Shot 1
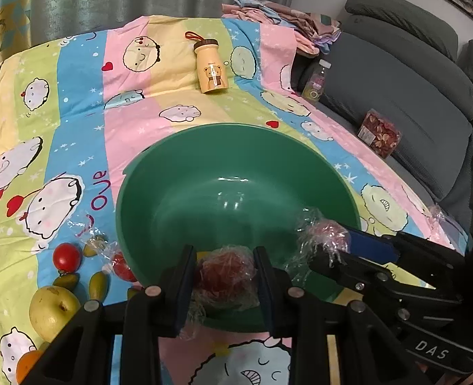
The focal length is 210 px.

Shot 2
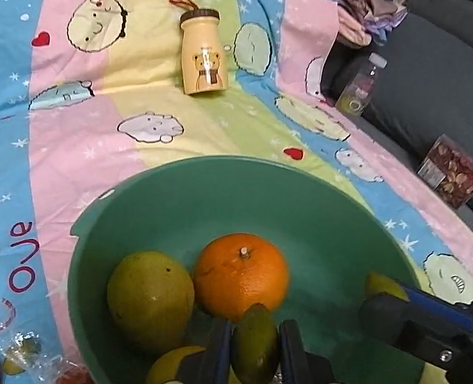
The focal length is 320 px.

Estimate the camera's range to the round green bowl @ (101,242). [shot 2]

7 inches

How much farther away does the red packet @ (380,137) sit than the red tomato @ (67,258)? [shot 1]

13 inches

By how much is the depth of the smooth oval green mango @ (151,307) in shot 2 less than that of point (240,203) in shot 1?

3 inches

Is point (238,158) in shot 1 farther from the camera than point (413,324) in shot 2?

yep

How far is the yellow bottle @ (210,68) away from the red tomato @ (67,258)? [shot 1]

18 inches

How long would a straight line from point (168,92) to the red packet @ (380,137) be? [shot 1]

23 inches

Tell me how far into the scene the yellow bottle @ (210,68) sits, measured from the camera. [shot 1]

17 inches

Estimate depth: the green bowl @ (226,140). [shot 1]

9 inches

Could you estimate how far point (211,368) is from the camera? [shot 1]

5 inches

